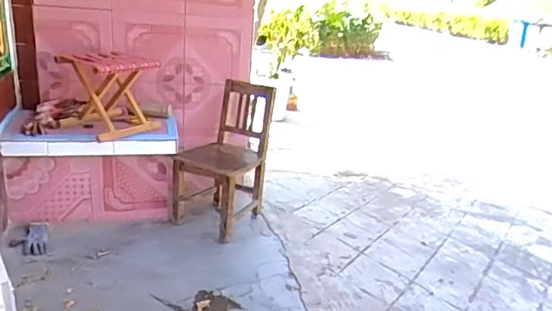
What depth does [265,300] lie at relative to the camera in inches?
58.72

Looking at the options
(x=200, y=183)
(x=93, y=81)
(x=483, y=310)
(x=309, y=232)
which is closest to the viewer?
(x=483, y=310)

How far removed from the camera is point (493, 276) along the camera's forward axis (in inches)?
59.72

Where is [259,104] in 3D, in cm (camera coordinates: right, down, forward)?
(-5.8, -17.5, 166.4)

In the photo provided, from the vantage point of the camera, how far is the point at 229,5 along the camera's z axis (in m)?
1.610

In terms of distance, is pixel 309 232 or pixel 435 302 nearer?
pixel 435 302

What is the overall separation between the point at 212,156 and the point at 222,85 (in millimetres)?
299

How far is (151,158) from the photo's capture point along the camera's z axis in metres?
1.716

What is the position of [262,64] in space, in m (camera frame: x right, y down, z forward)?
(-0.069, -0.475, 2.533)

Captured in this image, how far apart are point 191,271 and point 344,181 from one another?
820 millimetres

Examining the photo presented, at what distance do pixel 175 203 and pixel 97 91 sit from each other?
0.489m

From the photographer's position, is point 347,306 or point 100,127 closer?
point 347,306

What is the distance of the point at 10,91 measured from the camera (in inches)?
65.07

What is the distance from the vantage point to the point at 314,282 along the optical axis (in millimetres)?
1558

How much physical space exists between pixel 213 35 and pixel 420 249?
103.7 cm

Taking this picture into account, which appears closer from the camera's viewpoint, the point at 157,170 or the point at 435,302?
the point at 435,302

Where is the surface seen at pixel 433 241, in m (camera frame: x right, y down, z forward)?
(0.559, 0.307, 1.724)

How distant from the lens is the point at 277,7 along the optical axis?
231.5 cm

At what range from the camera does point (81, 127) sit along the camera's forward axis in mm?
1710

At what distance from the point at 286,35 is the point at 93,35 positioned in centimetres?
103.0

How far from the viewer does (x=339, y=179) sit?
2175 millimetres

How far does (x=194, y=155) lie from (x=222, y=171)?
0.124 m

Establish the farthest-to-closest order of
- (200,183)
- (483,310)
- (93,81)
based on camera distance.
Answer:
1. (200,183)
2. (93,81)
3. (483,310)
